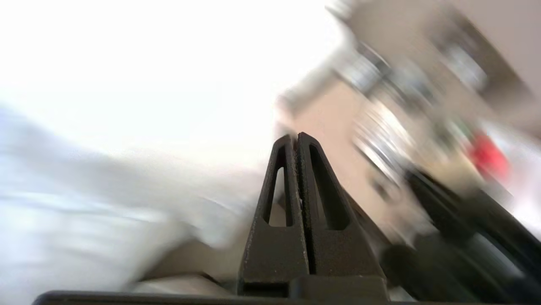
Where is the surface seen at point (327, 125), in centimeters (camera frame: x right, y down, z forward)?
(13.8, -7.3, 67.1)

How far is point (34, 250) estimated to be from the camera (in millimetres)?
307

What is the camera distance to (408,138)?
0.75 m

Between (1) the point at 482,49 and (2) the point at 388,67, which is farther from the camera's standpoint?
(2) the point at 388,67

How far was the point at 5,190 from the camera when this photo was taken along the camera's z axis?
269 millimetres

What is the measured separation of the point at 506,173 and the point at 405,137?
23.3 cm

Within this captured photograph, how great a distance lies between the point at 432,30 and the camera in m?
0.71

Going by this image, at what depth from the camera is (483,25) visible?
63.6cm

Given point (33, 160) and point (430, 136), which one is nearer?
point (33, 160)

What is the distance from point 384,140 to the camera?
0.71m

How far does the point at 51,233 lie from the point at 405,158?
0.73 m

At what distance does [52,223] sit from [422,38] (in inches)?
34.53

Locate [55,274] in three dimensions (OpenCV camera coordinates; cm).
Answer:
(-27.4, 15.2, 34.6)

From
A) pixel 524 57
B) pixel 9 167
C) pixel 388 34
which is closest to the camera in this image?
pixel 9 167

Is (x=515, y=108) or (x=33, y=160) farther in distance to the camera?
(x=515, y=108)

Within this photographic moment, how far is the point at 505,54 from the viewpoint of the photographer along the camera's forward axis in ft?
2.10

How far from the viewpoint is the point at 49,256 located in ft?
1.08

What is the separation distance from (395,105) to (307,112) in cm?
30.9

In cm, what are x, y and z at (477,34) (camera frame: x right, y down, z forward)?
(49.5, -28.7, 65.1)

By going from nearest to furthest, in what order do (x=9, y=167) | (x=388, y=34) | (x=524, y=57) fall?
(x=9, y=167), (x=524, y=57), (x=388, y=34)

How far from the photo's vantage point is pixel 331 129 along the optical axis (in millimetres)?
672

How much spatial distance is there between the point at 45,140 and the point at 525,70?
3.016ft

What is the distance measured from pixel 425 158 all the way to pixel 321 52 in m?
0.43
